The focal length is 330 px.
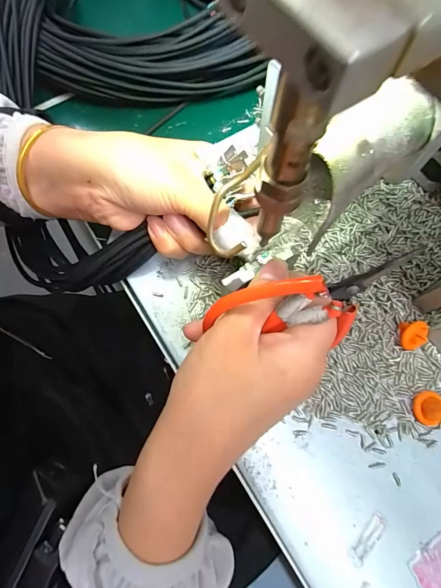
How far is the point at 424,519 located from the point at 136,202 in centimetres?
24.3

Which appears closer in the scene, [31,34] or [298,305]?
[298,305]

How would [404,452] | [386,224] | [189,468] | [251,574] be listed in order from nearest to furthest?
1. [189,468]
2. [404,452]
3. [386,224]
4. [251,574]

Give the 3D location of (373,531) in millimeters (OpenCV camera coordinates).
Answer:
(86, 134, 188)

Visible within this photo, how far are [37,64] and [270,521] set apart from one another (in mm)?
376

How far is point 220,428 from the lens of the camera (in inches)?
5.62

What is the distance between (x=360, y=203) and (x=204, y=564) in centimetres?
24.8

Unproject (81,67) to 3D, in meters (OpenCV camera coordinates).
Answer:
(-0.113, -0.184, 0.263)

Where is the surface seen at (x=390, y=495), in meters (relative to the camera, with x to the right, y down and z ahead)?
(0.099, 0.117, 0.194)

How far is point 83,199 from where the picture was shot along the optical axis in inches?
7.49

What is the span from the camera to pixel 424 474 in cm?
19.7

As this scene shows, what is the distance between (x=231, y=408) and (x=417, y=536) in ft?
0.474

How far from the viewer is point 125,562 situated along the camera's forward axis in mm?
148

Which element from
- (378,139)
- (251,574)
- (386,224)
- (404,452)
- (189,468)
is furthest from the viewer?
(251,574)

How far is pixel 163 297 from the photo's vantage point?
0.229 meters

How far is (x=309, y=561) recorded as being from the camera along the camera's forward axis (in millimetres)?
183

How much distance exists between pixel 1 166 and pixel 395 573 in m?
0.320

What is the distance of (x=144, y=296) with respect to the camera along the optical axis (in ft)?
0.751

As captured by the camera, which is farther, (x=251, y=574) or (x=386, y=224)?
(x=251, y=574)

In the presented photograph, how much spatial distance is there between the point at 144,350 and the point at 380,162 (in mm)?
329

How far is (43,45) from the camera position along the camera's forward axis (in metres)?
0.265

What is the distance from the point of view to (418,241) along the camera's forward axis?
0.240 m

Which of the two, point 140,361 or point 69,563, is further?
point 140,361
